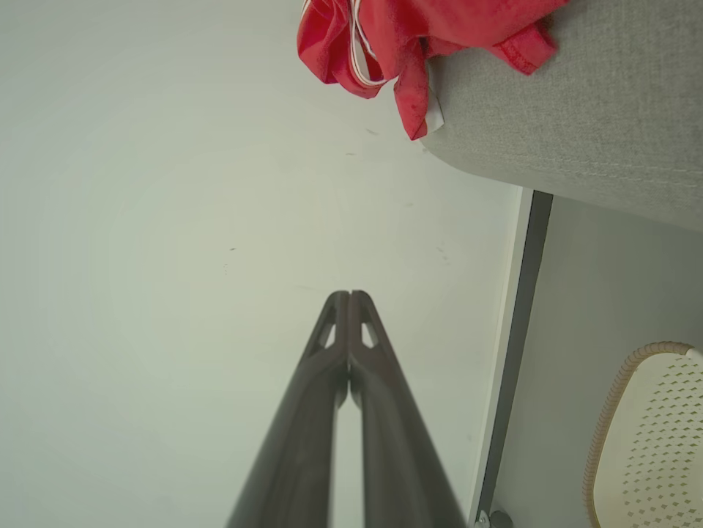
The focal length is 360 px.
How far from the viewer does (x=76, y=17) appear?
499 millimetres

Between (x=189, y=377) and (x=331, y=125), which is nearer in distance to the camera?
(x=331, y=125)

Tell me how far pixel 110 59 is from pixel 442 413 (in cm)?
90.7

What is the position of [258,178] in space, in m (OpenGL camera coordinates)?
(-0.153, 0.139, -0.601)

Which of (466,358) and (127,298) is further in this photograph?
(466,358)

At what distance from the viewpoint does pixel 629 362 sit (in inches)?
13.96

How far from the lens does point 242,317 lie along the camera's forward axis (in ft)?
2.242

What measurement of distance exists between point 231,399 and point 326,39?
2.310 ft

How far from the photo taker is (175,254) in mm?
629

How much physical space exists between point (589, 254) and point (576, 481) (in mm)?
426

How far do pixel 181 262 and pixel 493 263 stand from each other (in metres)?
0.582

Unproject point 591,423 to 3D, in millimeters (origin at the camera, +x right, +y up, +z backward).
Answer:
(421, -279, -581)

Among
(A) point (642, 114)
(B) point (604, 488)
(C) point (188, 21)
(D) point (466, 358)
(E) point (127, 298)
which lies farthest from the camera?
(D) point (466, 358)

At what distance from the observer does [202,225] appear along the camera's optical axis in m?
0.618

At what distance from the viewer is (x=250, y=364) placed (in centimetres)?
72.1

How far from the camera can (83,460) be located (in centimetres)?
75.9

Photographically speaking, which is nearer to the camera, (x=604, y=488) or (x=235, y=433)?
(x=604, y=488)

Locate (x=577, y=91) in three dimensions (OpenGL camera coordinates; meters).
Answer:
(0.107, 0.082, -0.168)

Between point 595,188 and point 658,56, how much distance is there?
0.089 meters

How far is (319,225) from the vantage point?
0.637m

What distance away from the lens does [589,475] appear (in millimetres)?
416

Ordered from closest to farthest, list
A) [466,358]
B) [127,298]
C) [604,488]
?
[604,488] < [127,298] < [466,358]

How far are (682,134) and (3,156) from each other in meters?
0.783
